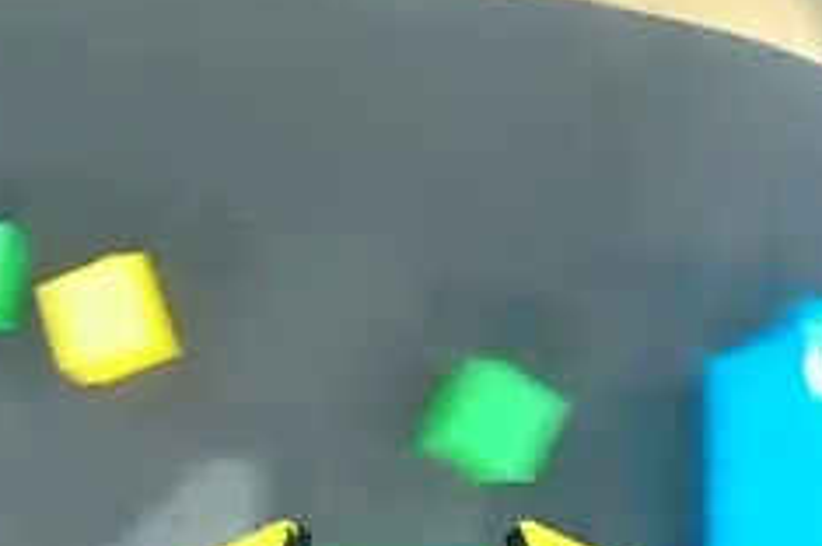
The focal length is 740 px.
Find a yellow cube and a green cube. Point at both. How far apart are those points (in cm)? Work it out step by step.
Yellow cube: at (103, 309), depth ≈ 21.3 cm
Green cube: at (491, 421), depth ≈ 22.5 cm
Difference across the image ≈ 12.5 cm
Depth difference = 22.5 - 21.3 = 1.2 cm
Distance = √(difference across the image² + depth difference²) = √(12.5² + 1.2²) = 12.6 cm
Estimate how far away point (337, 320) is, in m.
0.26
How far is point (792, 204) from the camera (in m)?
0.31
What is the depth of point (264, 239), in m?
0.26
